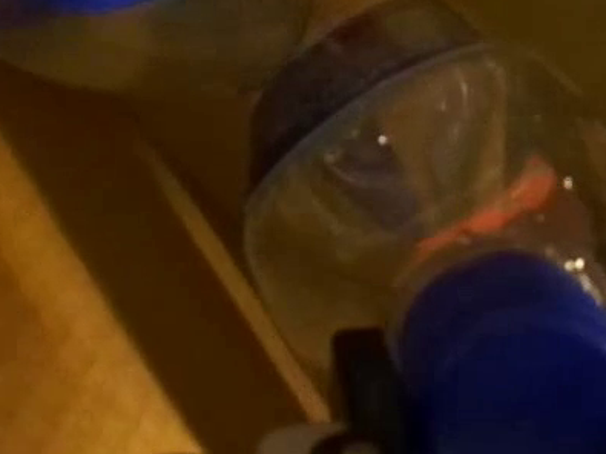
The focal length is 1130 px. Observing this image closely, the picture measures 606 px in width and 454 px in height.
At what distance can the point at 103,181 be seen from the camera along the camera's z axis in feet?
0.863

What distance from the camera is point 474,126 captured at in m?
0.184

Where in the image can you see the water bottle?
(441,190)

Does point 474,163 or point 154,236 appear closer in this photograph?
point 474,163

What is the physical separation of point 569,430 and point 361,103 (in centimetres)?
6.9

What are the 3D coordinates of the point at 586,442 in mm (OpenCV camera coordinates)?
(37, 28, 144)

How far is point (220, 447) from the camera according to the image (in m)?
0.202

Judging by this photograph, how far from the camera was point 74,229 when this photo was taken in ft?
0.727

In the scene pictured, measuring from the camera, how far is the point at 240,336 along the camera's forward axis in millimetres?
271

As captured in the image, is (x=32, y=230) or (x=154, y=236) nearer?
(x=32, y=230)

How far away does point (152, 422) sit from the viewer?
0.185 m

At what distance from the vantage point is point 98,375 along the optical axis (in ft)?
0.593

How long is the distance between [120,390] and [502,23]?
0.182 metres

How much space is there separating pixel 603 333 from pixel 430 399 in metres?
0.023

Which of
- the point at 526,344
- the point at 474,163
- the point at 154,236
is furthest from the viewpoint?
the point at 154,236

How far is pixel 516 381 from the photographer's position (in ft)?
0.461

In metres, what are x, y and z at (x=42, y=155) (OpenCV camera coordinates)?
(-0.055, -0.015, 0.238)

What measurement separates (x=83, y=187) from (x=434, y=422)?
12.8 cm
